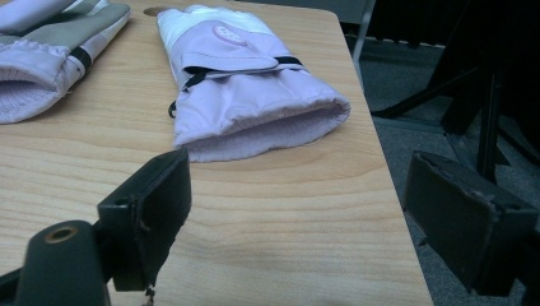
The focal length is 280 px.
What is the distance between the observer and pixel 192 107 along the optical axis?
0.555 ft

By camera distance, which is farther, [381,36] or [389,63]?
[381,36]

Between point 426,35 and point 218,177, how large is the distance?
7.919 feet

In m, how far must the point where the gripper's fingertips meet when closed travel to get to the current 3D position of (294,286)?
0.050

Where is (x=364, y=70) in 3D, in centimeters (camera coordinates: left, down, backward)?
(-59.0, -50.9, -169.3)

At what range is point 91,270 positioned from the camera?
4.9 cm

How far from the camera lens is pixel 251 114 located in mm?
160

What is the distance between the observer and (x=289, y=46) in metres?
0.319

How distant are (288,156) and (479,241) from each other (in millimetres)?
125

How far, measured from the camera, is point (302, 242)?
5.33 inches

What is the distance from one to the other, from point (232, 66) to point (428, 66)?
2031 mm

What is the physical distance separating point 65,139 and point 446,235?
212mm

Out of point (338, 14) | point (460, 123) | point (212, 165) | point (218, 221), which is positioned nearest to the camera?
point (218, 221)

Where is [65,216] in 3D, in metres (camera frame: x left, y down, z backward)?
(0.102, 0.031, -0.138)

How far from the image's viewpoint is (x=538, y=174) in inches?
44.25

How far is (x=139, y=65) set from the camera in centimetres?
26.1

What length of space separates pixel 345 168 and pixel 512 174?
132.7cm

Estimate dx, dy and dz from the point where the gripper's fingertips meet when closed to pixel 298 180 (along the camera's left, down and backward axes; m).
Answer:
(-0.009, 0.008, -0.053)

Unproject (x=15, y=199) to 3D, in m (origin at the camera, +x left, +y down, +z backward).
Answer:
(0.132, 0.024, -0.143)

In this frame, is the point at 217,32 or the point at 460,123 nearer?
the point at 217,32

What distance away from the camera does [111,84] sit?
233mm

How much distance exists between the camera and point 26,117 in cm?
18.6

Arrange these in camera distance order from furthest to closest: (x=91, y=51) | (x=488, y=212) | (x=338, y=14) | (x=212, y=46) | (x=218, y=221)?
(x=338, y=14) → (x=91, y=51) → (x=212, y=46) → (x=218, y=221) → (x=488, y=212)

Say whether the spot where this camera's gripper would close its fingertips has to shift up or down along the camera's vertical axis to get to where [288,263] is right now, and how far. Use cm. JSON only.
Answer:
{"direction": "down", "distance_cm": 4.2}

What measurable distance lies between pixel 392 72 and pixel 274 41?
171.3cm

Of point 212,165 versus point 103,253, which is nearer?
point 103,253

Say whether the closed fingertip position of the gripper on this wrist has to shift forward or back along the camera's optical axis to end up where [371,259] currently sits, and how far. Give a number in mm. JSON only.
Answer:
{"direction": "forward", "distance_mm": 19}
